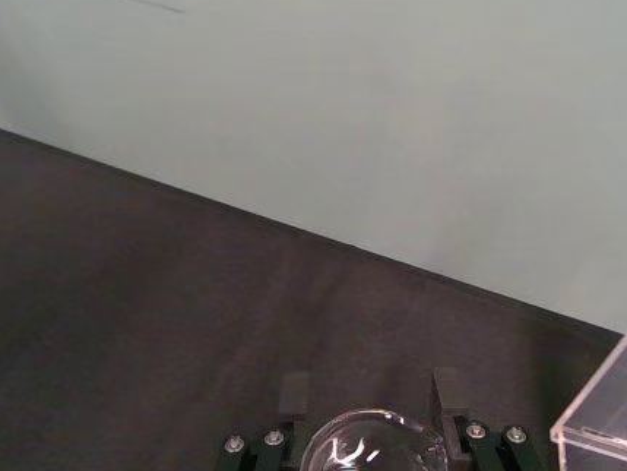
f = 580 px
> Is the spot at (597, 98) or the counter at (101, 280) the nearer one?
the counter at (101, 280)
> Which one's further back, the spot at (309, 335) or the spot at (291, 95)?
the spot at (291, 95)
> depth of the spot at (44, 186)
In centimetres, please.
31.2 centimeters
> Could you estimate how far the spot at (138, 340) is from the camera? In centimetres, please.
25.5 centimeters
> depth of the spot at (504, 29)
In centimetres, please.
46.1 centimeters
